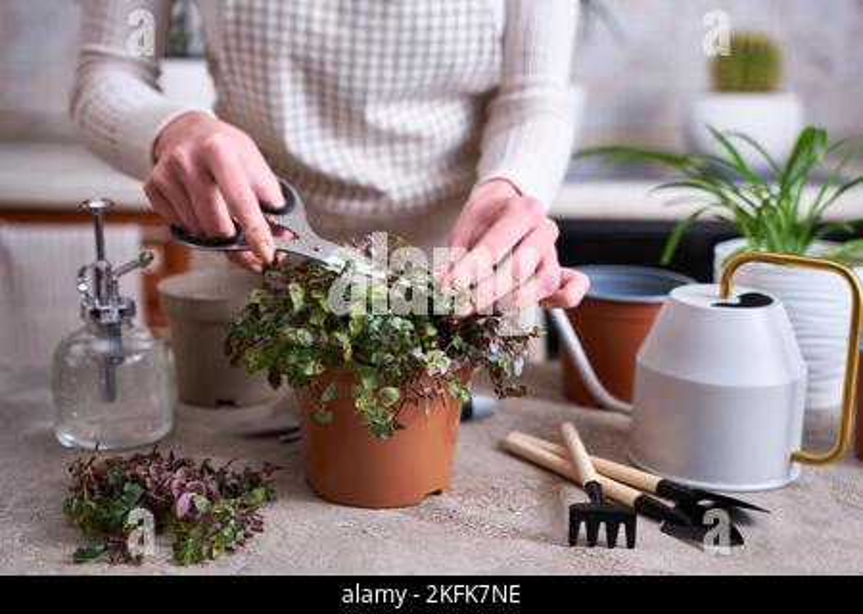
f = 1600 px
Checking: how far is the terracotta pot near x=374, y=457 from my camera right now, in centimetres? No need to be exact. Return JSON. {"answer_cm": 111}
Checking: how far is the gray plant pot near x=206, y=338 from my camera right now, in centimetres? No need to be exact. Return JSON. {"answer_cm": 131}
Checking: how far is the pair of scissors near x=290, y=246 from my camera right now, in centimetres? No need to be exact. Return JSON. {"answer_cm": 111}
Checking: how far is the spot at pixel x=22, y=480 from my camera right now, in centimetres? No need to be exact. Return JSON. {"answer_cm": 116}
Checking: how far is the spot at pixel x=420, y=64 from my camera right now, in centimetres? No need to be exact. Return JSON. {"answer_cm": 140}
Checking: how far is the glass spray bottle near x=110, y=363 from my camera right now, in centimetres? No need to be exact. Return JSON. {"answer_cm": 122}
